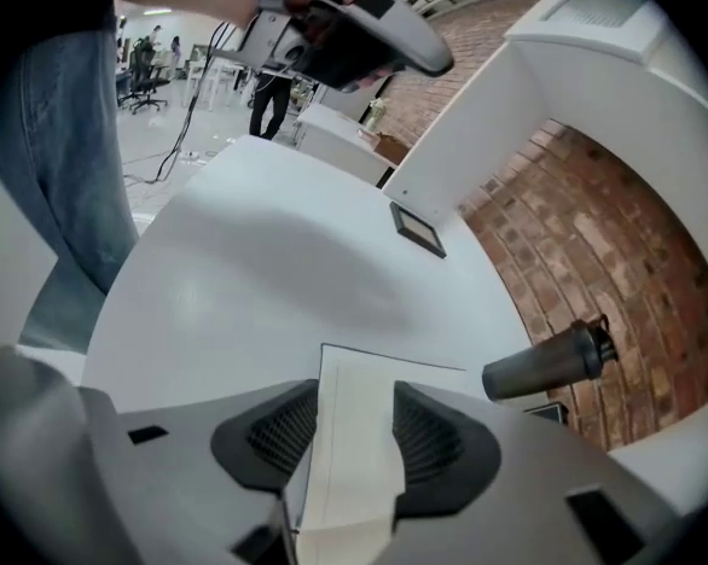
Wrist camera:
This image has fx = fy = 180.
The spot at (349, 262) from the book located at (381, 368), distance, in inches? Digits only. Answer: 5.5
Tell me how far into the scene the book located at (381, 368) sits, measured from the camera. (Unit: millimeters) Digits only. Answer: 160
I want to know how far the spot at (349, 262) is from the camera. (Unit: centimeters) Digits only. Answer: 24.4
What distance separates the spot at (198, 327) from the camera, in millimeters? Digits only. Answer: 115
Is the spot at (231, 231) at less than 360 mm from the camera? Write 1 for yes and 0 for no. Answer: 1
